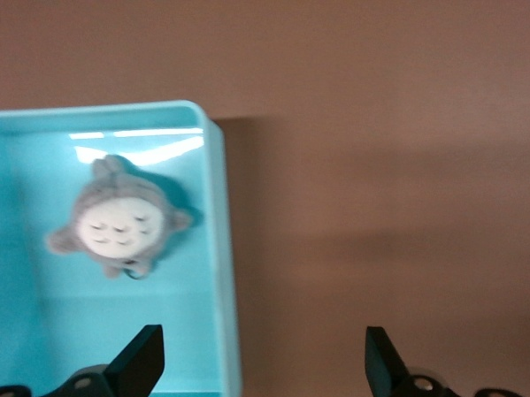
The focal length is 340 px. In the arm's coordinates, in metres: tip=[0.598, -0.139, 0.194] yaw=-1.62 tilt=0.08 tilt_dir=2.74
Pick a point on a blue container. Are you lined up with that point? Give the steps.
Blue container: at (67, 317)
Spot straight below the gripper: (281, 245)
Error right in the image ≈ -0.242 m
Error up in the image ≈ -0.083 m
Image right, in the arm's axes = (cos(yaw), sin(yaw)) = (cos(-1.62), sin(-1.62)) = (-0.049, -0.999)
Image up, in the arm's axes = (-sin(yaw), cos(yaw)) = (0.999, -0.049)
Move = error right * image right + error up * image up = -0.242 * (-0.049, -0.999) + (-0.083) * (0.999, -0.049) = (-0.071, 0.246) m
New position = tip + move = (0.598, -0.139) + (-0.071, 0.246) = (0.527, 0.107) m
Length of the move = sqrt((-0.071)^2 + 0.246^2) = 0.256 m
Lined up (within 0.02 m)? 0.256 >= 0.02, so no
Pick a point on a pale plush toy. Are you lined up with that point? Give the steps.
Pale plush toy: at (125, 220)
Spot straight below the gripper: (281, 245)
Error right in the image ≈ -0.128 m
Error up in the image ≈ 0.040 m
Image right, in the arm's axes = (cos(yaw), sin(yaw)) = (cos(-1.62), sin(-1.62)) = (-0.049, -0.999)
Image up, in the arm's axes = (-sin(yaw), cos(yaw)) = (0.999, -0.049)
Move = error right * image right + error up * image up = -0.128 * (-0.049, -0.999) + 0.040 * (0.999, -0.049) = (0.046, 0.126) m
New position = tip + move = (0.598, -0.139) + (0.046, 0.126) = (0.644, -0.013) m
Length of the move = sqrt(0.046^2 + 0.126^2) = 0.134 m
Lined up (within 0.02 m)? 0.134 >= 0.02, so no
